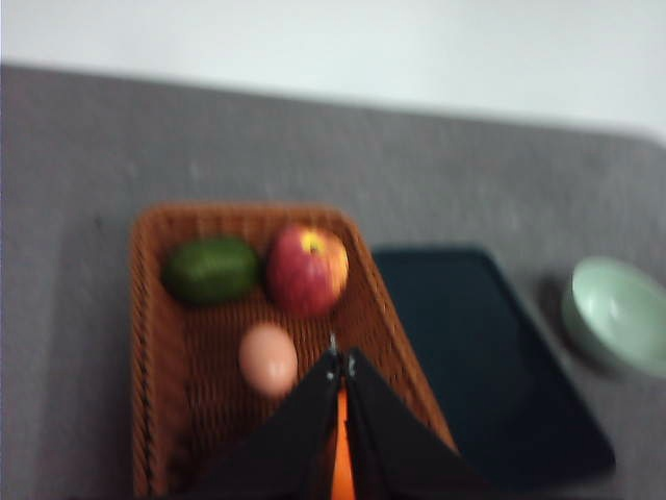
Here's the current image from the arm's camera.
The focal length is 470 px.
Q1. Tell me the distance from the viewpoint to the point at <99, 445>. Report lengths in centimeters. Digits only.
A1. 32.7

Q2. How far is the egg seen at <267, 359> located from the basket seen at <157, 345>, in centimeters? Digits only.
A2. 7.6

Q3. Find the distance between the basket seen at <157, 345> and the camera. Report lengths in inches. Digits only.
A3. 12.8

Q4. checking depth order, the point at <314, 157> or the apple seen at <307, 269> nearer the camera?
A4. apple seen at <307, 269>

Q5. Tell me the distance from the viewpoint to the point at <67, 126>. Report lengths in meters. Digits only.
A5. 0.535

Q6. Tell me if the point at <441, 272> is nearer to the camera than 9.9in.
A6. No

